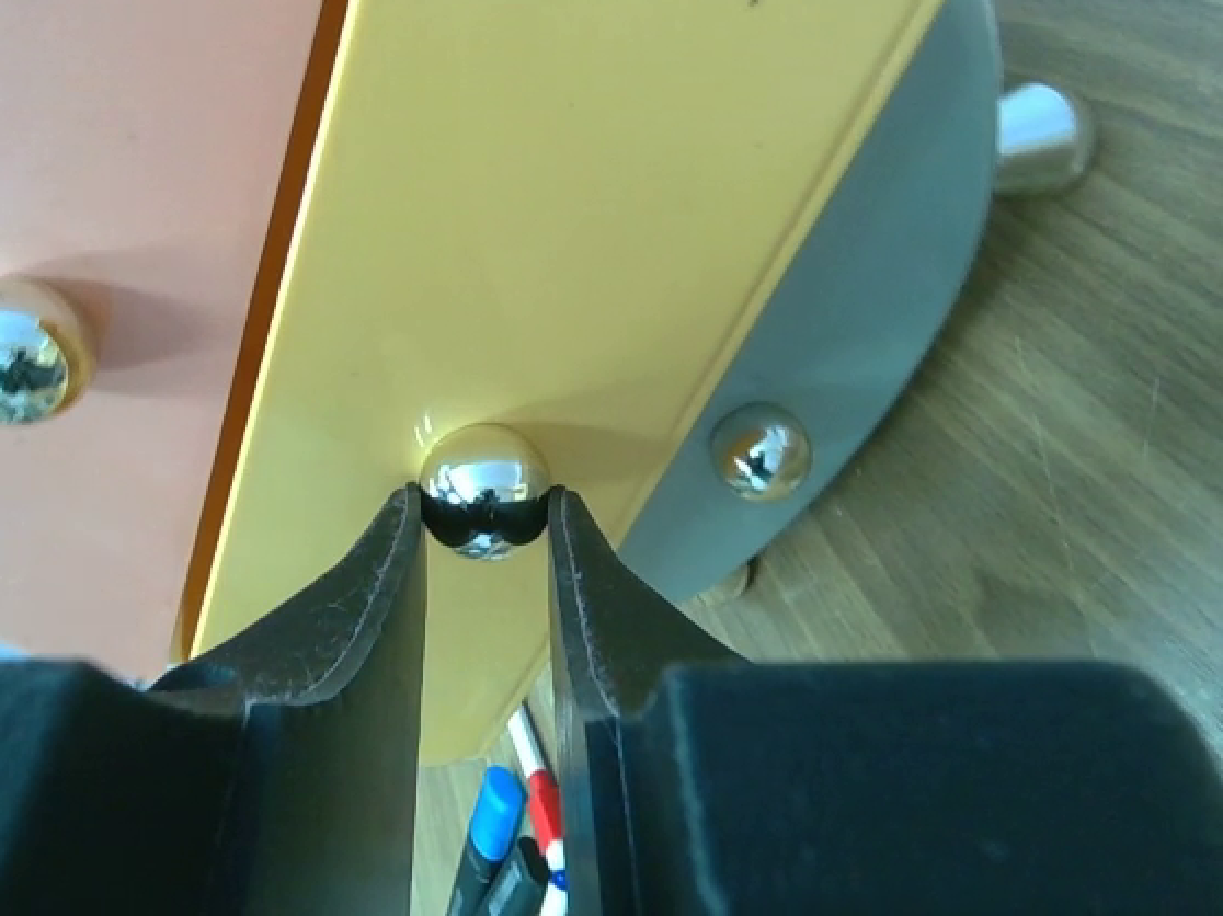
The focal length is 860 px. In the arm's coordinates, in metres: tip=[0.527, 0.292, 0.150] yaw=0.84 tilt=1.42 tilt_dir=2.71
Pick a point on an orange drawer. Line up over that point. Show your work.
Orange drawer: pixel (62, 62)
Going straight down, the gripper lands at: (492, 508)
Offset right in the image ~ 0.018 m (measured parallel to the ground, though from here the point appears left of the landing spot)
Offset up in the image ~ 0.051 m
Image right, in the arm's axes = (cos(yaw), sin(yaw)) = (cos(0.84), sin(0.84)) = (0.667, 0.745)
Image up, in the arm's axes = (-sin(yaw), cos(yaw)) = (-0.745, 0.667)
Move = offset right * image right + offset up * image up = 0.018 * (0.667, 0.745) + 0.051 * (-0.745, 0.667) = (-0.026, 0.047) m
Target = tip + move = (0.527, 0.292) + (-0.026, 0.047) = (0.501, 0.339) m
Distance to move = sqrt((-0.026)**2 + 0.047**2) = 0.054 m
Lined up before moving (within 0.02 m)? 0.054 >= 0.02, so no
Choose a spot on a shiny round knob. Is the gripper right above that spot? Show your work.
Shiny round knob: pixel (485, 461)
Going straight down, the gripper lands at: (492, 508)
Offset right in the image ~ 0.016 m
Offset up in the image ~ 0.003 m
Image right, in the arm's axes = (cos(yaw), sin(yaw)) = (cos(0.84), sin(0.84)) = (0.667, 0.745)
Image up, in the arm's axes = (-sin(yaw), cos(yaw)) = (-0.745, 0.667)
Move = offset right * image right + offset up * image up = 0.016 * (0.667, 0.745) + 0.003 * (-0.745, 0.667) = (0.008, 0.014) m
Target = tip + move = (0.527, 0.292) + (0.008, 0.014) = (0.535, 0.306) m
Distance to move = sqrt(0.008**2 + 0.014**2) = 0.016 m
Lined up (within 0.02 m)? 0.016 < 0.02, so yes
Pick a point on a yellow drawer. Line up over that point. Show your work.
Yellow drawer: pixel (654, 150)
Going straight down, the gripper lands at: (492, 508)
Offset right in the image ~ 0.054 m
Offset up in the image ~ 0.037 m
Image right, in the arm's axes = (cos(yaw), sin(yaw)) = (cos(0.84), sin(0.84)) = (0.667, 0.745)
Image up, in the arm's axes = (-sin(yaw), cos(yaw)) = (-0.745, 0.667)
Move = offset right * image right + offset up * image up = 0.054 * (0.667, 0.745) + 0.037 * (-0.745, 0.667) = (0.008, 0.065) m
Target = tip + move = (0.527, 0.292) + (0.008, 0.065) = (0.535, 0.357) m
Distance to move = sqrt(0.008**2 + 0.065**2) = 0.065 m
Lined up before moving (within 0.02 m)? 0.065 >= 0.02, so no
